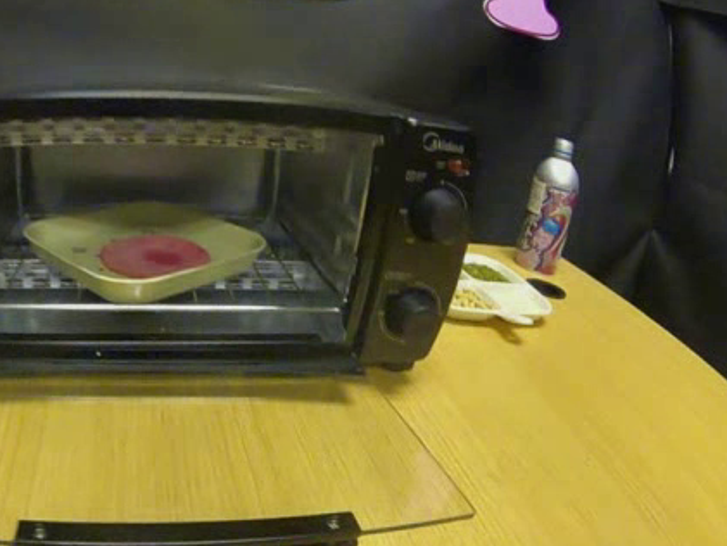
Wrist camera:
Measured from the camera, the closer of the small divided dish at [496, 296] and pixel [436, 353] is pixel [436, 353].
The range from the camera to the spray bottle at [548, 204] is 64.3 centimetres.
Pixel [240, 132] appears at a camera distance of 27.2 centimetres.
Measured from the camera, the closer of pixel [437, 536] and the black electric oven at [415, 208] is pixel [437, 536].
Pixel [408, 396] lies at roughly 36.8 centimetres from the camera.
From the spray bottle at [548, 204] to the black electric oven at [415, 208] it is 38.7 centimetres.
The Euclidean distance from pixel [437, 536] to the small divided dish at [496, 296] measures 31.3 centimetres.
